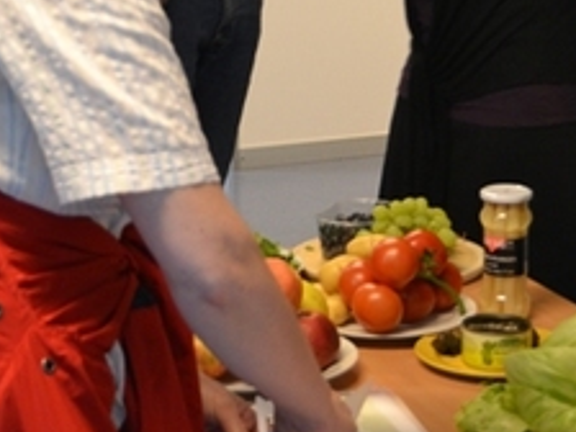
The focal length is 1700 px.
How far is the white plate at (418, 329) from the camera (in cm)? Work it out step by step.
Endpoints: (343, 336), (475, 307)
Physical size: about 16.9 cm
Apparent size = sqrt((475 - 343)^2 + (336 - 307)^2) = 135 px
Depth = focal length * physical size / apparent size = 1700 * 16.9 / 135 = 212.8 cm
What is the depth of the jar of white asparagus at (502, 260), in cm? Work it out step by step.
Endpoints: (505, 183), (505, 316)
Physical size: about 16.6 cm
Apparent size = 316 - 183 = 133 px
Depth = focal length * physical size / apparent size = 1700 * 16.6 / 133 = 212.2 cm
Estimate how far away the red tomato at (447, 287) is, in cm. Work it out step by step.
Endpoints: (448, 263), (449, 309)
Physical size: about 5.9 cm
Apparent size = sqrt((449 - 448)^2 + (309 - 263)^2) = 46 px
Depth = focal length * physical size / apparent size = 1700 * 5.9 / 46 = 218.0 cm
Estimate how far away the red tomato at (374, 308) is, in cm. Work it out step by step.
Endpoints: (375, 282), (375, 334)
Physical size: about 6.4 cm
Apparent size = 334 - 282 = 52 px
Depth = focal length * physical size / apparent size = 1700 * 6.4 / 52 = 209.2 cm
